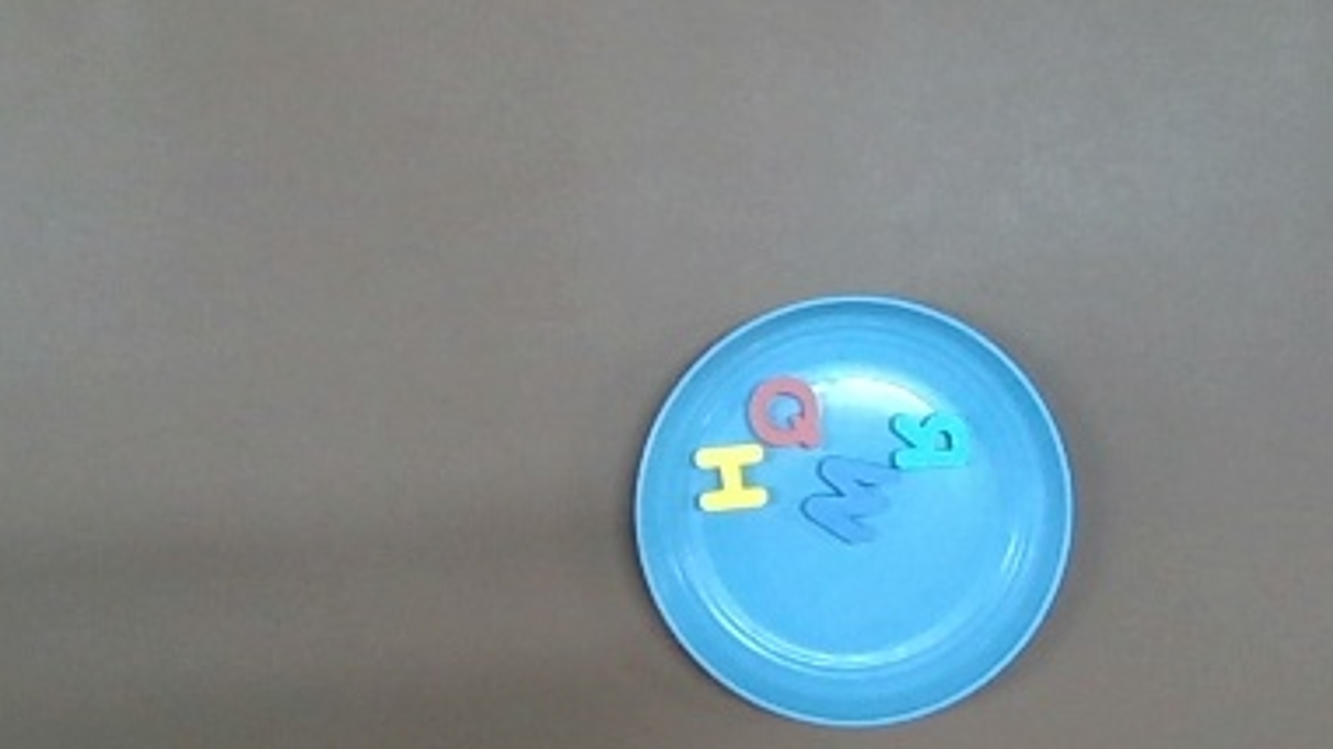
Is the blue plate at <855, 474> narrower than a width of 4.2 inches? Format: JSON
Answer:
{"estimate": false}
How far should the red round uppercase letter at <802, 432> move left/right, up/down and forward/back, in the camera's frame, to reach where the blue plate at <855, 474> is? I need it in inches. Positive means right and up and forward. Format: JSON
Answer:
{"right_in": 1.0, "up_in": -0.8, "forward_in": 0.0}
